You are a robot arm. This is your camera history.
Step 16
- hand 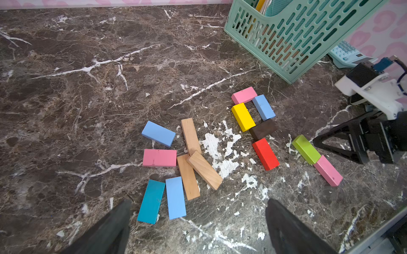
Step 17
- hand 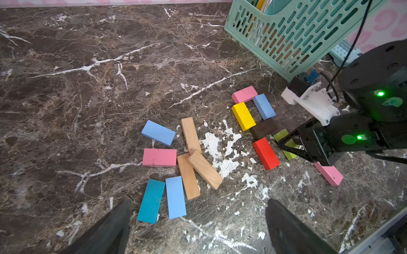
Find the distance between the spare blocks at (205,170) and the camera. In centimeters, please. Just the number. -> 26.3
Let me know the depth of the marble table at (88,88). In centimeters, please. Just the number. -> 30.2
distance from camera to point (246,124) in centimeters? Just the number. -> 32.0
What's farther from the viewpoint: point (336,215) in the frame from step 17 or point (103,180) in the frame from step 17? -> point (336,215) in the frame from step 17
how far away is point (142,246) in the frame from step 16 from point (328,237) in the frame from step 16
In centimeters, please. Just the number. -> 35.2
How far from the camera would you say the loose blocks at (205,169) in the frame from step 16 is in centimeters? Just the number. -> 26.4
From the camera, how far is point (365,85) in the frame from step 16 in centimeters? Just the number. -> 22.9
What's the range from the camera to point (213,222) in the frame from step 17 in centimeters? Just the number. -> 25.4
